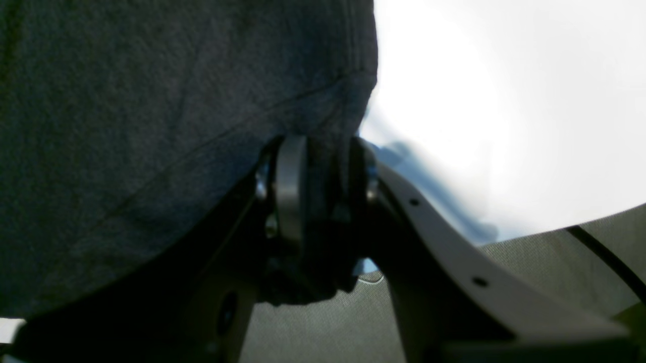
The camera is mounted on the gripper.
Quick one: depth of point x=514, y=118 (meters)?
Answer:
0.100 m.
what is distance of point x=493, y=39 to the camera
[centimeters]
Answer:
9.3 cm.
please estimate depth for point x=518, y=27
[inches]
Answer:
3.6 in.
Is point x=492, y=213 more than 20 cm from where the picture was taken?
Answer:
No.
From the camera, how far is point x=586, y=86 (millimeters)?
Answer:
94 mm.
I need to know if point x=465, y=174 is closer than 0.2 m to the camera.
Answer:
Yes.
